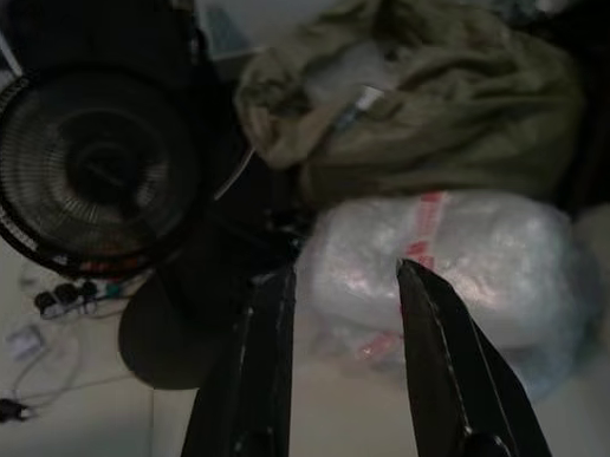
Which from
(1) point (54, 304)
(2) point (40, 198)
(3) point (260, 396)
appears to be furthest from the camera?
(1) point (54, 304)

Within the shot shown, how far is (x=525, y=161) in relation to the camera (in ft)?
2.783

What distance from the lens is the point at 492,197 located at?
2.626ft

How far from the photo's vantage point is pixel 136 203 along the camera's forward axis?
29.40 inches

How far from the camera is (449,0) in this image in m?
0.987

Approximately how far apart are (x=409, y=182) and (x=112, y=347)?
69.8 cm

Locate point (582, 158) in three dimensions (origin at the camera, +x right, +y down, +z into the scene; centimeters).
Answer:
(57.4, -14.5, 98.4)

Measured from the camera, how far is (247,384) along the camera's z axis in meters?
0.072

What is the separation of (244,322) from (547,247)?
2.473 ft

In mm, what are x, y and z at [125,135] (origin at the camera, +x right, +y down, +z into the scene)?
(-265, -139, 709)

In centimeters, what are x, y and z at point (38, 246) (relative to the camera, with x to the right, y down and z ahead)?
(-39.3, 2.6, 70.8)

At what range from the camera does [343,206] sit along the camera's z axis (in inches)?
35.20

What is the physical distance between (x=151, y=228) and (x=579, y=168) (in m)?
0.864

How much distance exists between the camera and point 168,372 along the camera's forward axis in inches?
37.67

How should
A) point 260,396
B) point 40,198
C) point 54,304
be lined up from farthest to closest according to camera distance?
point 54,304 > point 40,198 > point 260,396

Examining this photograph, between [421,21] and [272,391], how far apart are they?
3.276 feet

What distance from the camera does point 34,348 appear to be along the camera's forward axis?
3.428 feet

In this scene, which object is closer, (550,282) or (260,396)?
(260,396)

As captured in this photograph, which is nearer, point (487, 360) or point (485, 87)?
point (487, 360)

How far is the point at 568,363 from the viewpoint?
0.850 m

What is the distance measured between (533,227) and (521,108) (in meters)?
0.215

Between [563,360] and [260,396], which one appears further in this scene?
[563,360]

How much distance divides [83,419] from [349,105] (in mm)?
768
